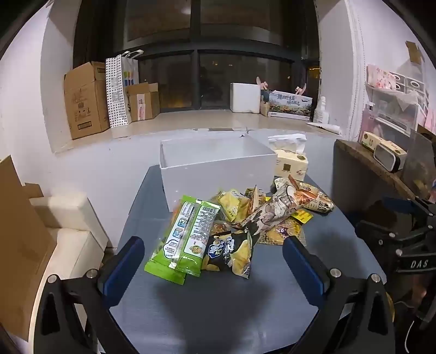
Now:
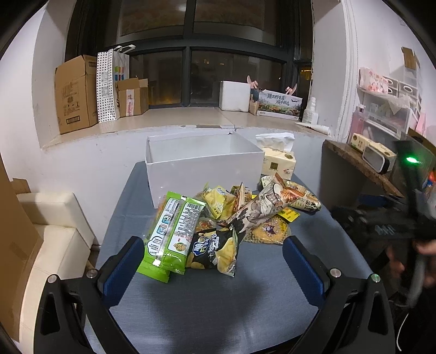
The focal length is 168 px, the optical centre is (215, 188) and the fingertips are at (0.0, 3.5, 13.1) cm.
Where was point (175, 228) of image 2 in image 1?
[191, 232]
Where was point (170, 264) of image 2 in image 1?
[186, 266]
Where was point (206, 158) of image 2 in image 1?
[220, 162]
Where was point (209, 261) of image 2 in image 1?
[224, 263]
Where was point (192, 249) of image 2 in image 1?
[207, 252]
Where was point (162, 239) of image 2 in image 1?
[177, 242]
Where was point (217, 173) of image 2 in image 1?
[231, 177]
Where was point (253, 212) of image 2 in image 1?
[267, 214]
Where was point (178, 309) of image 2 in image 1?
[192, 310]
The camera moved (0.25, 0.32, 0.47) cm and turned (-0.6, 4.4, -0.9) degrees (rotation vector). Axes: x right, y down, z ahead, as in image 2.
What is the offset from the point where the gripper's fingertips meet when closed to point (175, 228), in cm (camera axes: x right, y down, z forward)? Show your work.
Same point in image 1: (191, 232)
Lens distortion: small
With the camera's turn undone = (191, 232) rotated by (0.6, -4.4, 0.9) degrees = (177, 230)
Disparity in x = 177 - 175 = 2 px, too small to triangulate
Depth ≈ 27.0 cm
Right of the camera ≈ -6.6 cm
Down from the camera ≈ 6.7 cm
Offset = (right, down, depth) - fingertips = (-6.6, 6.7, 27.0) - (0.0, 3.5, 13.1) = (-6.6, 3.2, 13.9) cm
Between the fingers? no
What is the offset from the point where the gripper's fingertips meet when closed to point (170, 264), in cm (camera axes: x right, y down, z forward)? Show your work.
Same point in image 1: (186, 266)
Lens distortion: too large to triangulate
Depth ≈ 23.2 cm
Right of the camera ≈ -6.8 cm
Down from the camera ≈ 11.5 cm
Offset = (right, down, depth) - fingertips = (-6.8, 11.5, 23.2) - (0.0, 3.5, 13.1) = (-6.8, 8.0, 10.1) cm
Between the fingers? no
